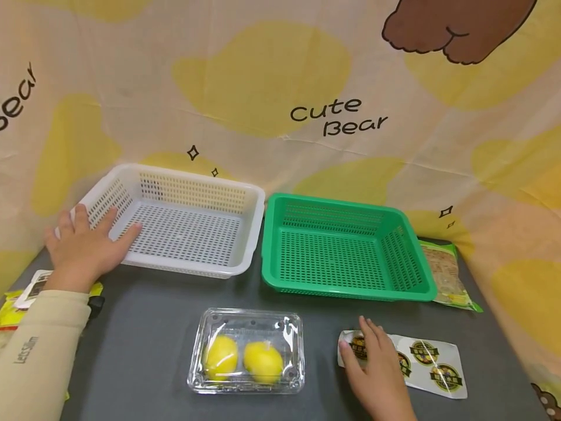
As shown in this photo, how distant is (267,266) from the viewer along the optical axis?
0.513m

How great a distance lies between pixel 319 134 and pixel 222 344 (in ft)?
1.509

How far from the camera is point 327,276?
0.643m

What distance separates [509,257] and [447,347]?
32.9 cm

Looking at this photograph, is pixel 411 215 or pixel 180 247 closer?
pixel 180 247

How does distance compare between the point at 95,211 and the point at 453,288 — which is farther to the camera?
the point at 453,288

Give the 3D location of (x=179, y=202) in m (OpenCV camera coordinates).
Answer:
(-0.262, -0.023, 0.720)

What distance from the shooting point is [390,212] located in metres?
0.695

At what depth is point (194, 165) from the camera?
0.656 metres

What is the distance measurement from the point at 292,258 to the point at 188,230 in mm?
263

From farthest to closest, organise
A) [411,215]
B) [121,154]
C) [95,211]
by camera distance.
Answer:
[411,215] → [121,154] → [95,211]

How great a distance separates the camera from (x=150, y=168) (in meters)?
0.665

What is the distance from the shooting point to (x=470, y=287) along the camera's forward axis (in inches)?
27.53

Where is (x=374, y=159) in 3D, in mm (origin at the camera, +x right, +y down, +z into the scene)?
(206, -125, 601)

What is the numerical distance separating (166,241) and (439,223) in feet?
2.292

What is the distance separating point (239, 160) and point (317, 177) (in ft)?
0.606

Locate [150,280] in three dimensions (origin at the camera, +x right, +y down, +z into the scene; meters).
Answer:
(-0.266, 0.160, 0.572)

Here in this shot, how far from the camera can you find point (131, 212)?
67.5 cm

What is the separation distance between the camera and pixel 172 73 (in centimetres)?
48.8

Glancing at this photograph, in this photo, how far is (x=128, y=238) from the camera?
493 millimetres

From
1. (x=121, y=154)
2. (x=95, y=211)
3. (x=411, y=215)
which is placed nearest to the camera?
(x=95, y=211)

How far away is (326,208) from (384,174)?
164 millimetres
